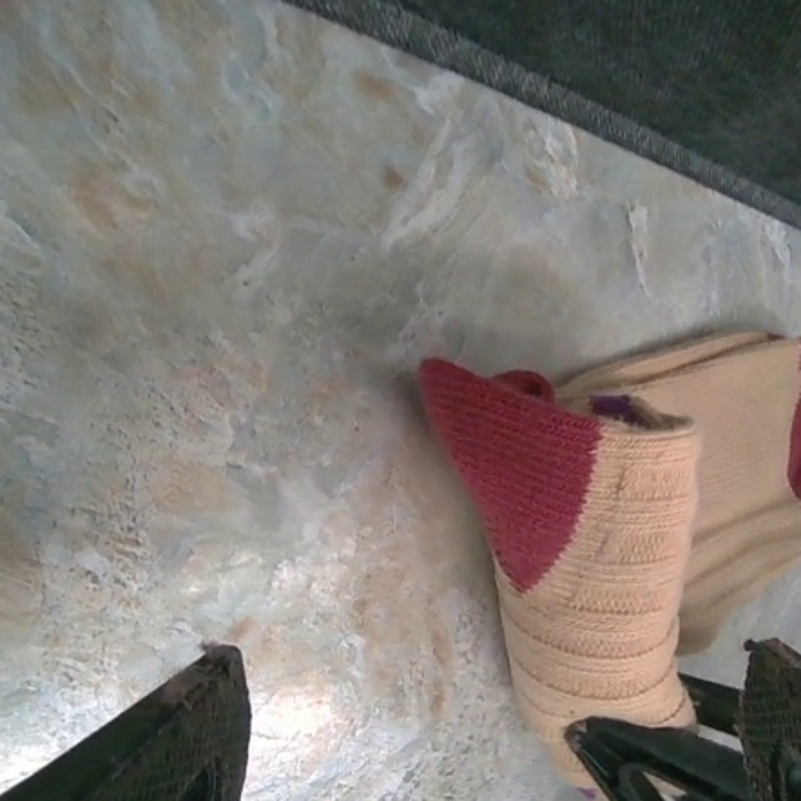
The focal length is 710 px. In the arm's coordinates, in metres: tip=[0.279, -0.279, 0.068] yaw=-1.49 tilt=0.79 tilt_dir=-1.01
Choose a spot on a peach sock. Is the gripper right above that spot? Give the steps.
Peach sock: at (607, 564)
Going straight down, the gripper lands at: (293, 574)
Offset right in the picture ≈ 0.043 m
Offset up in the picture ≈ 0.003 m
Picture right, in the arm's axes = (cos(yaw), sin(yaw)) = (cos(-1.49), sin(-1.49)) = (0.081, -0.997)
Picture up, in the arm's axes = (-sin(yaw), cos(yaw)) = (0.997, 0.081)
Move = offset right × picture right + offset up × picture up = 0.043 × (0.081, -0.997) + 0.003 × (0.997, 0.081) = (0.006, -0.043) m
New position = tip + move = (0.279, -0.279) + (0.006, -0.043) = (0.285, -0.322) m
Distance to move = √(0.006² + (-0.043)²) = 0.043 m
Lined up (within 0.02 m)? 0.043 ≥ 0.02, so no
